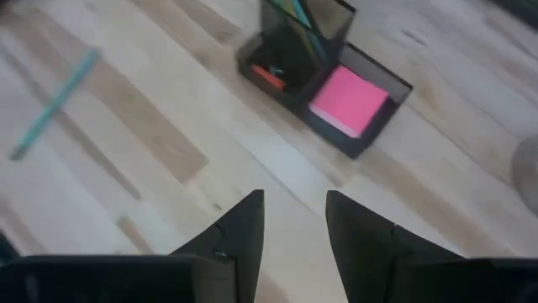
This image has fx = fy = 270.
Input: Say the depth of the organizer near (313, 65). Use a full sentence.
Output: Measured from the camera, the organizer near (313, 65) is 34.9 centimetres away.
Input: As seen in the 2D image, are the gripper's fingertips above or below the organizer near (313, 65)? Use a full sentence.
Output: The gripper's fingertips appear below the organizer near (313, 65) in the 2D image.
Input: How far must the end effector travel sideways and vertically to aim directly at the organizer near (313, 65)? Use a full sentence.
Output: To point right at the organizer near (313, 65), I need to shift 4.4 centimetres to the right and 3.8 centimetres up.
